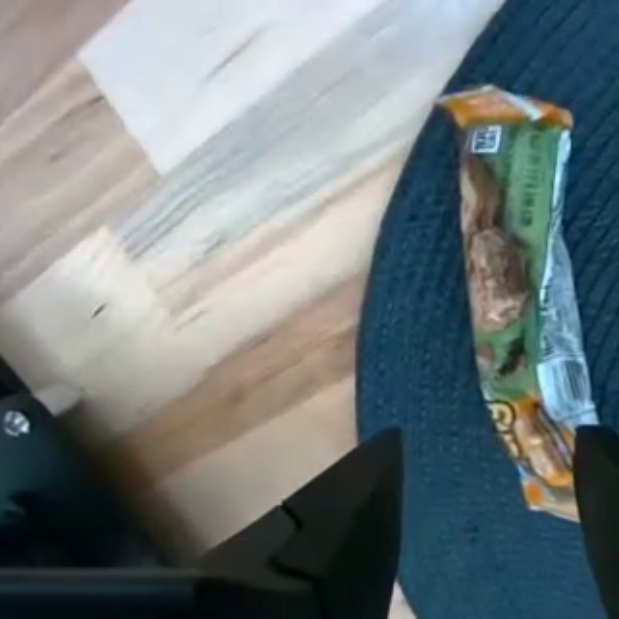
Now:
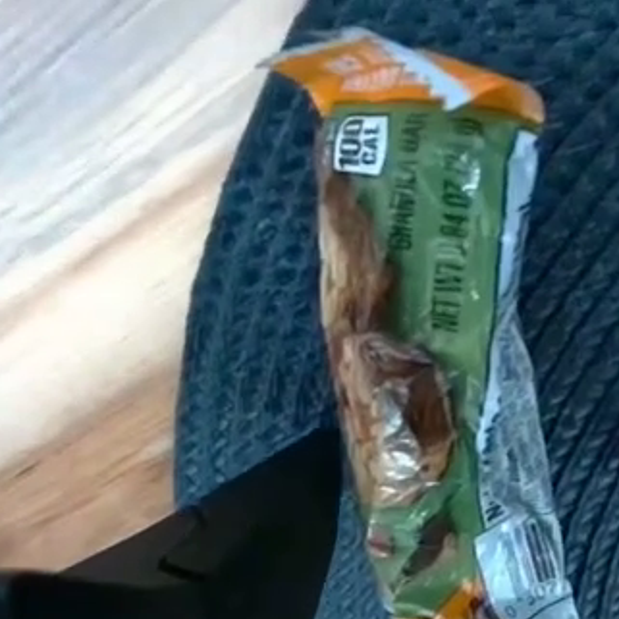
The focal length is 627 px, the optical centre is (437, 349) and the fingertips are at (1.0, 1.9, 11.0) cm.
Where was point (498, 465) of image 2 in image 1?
[550, 317]
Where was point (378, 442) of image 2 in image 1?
[489, 290]
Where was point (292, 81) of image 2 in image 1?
[446, 110]
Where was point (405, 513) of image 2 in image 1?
[500, 334]
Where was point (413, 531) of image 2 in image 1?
[504, 345]
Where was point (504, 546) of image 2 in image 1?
[553, 373]
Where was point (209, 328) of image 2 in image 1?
[388, 246]
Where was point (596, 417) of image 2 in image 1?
[607, 302]
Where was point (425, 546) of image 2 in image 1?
[510, 357]
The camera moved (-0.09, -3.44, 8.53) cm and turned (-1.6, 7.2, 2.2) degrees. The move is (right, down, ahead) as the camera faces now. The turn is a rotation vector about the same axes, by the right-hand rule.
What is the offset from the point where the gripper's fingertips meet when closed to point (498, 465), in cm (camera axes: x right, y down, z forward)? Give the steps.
In image 1: (550, 317)
Lens distortion: small
With the camera's turn undone = (550, 317) rotated by (1.6, -7.2, -2.2) degrees = (469, 297)
Parallax in y = 297 − 465 = -168 px
Pixels from centre = 297 − 349 = -52 px
Depth = (focal length × move down − pixels from centre × move ahead) / parallax = (627 × (-3.44) − (-52) × 8.53) / (-168) = (-2156.88 − (-443.56)) / (-168) = -1713.32 / (-168) = 10.2 cm
Right of the camera = (x − centre x) × depth / focal length = (498 − 437) × 10.2 / 627 = 1.0 cm
Down from the camera = (y − centre y) × depth / focal length = (465 − 349) × 10.2 / 627 = 1.9 cm
From the fingertips = (right, down, depth) − fingertips = (1.0, 1.9, 10.2) − (1.0, 1.9, 11.0) = (0.0, 0.0, -0.8) cm
Is that point where the fingertips would close? yes
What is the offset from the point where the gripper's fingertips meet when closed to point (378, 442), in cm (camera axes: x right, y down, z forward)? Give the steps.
In image 1: (489, 290)
Lens distortion: small
With the camera's turn undone = (489, 290) rotated by (1.6, -7.2, -2.2) degrees = (407, 272)
Parallax in y = 272 − 442 = -170 px
Pixels from centre = 272 − 349 = -77 px
Depth = (focal length × move down − pixels from centre × move ahead) / parallax = (627 × (-3.44) − (-77) × 8.53) / (-170) = (-2156.88 − (-656.81)) / (-170) = -1500.07 / (-170) = 8.8 cm
Right of the camera = (x − centre x) × depth / focal length = (378 − 437) × 8.8 / 627 = -0.8 cm
Down from the camera = (y − centre y) × depth / focal length = (442 − 349) × 8.8 / 627 = 1.3 cm
From the fingertips = (right, down, depth) − fingertips = (-0.8, 1.3, 8.8) − (1.0, 1.9, 11.0) = (-1.8, -0.6, -2.2) cm
Is that point where the fingertips would close? maybe
